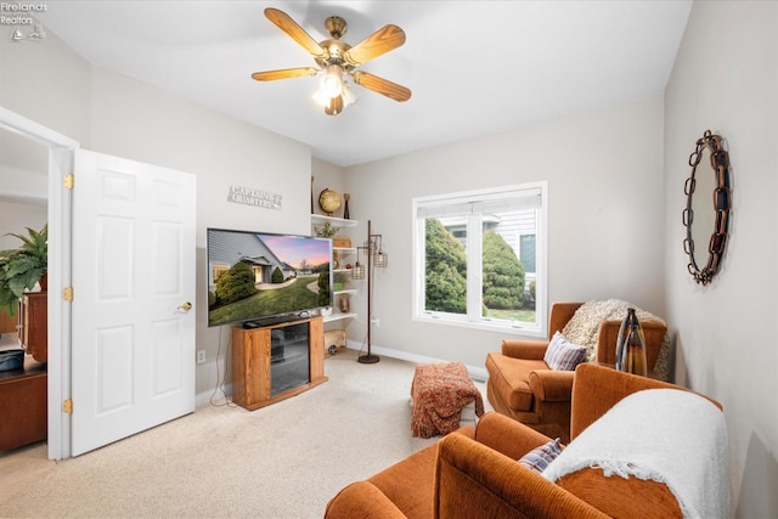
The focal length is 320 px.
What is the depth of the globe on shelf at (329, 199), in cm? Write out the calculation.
Edge pixels: (329, 188), (329, 215)
Real span ≈ 36.1 cm
Apparent span = 215 - 188 = 27 px
Distance = focal length × real span / apparent span = 320 × 36.1 / 27 = 427.9 cm
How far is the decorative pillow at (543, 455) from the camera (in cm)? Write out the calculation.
Edge pixels: (528, 468), (558, 438)
Real span ≈ 12.4 cm
Apparent span = √((558 - 528)² + (468 - 438)²) = 42 px
Distance = focal length × real span / apparent span = 320 × 12.4 / 42 = 94.5 cm
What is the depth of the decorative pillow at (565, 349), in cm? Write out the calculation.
Edge pixels: (550, 340), (586, 360)
Real span ≈ 29.3 cm
Apparent span = √((586 - 550)² + (360 - 340)²) = 41 px
Distance = focal length × real span / apparent span = 320 × 29.3 / 41 = 228.7 cm
